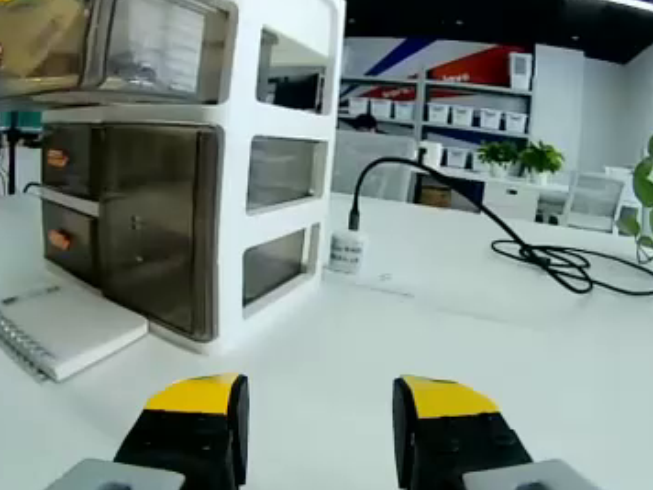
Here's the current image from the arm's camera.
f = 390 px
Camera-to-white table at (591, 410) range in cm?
17.9
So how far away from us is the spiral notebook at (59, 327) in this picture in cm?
19.7
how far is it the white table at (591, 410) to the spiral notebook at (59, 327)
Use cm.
33.0
